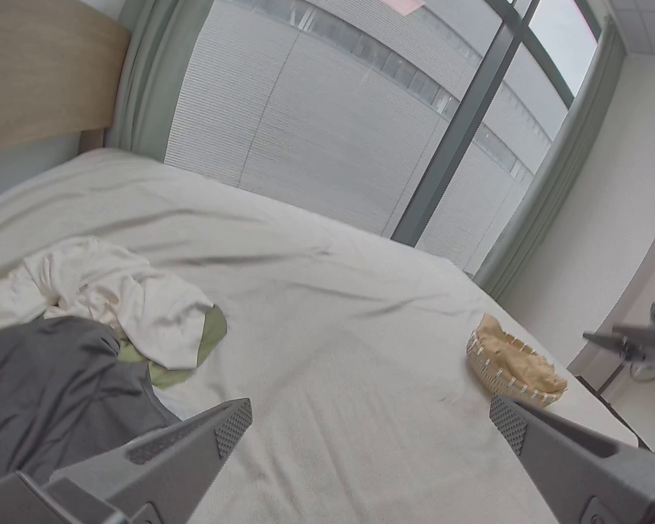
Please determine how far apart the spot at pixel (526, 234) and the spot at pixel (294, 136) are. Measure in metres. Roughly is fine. 1.69
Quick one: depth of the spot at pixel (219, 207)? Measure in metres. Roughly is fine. 0.77
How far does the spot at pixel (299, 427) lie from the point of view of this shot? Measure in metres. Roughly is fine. 0.29
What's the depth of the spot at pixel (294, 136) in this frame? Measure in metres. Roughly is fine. 1.16
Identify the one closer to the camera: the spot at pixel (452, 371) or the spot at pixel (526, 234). spot at pixel (452, 371)
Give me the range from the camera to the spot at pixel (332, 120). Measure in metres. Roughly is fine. 1.17
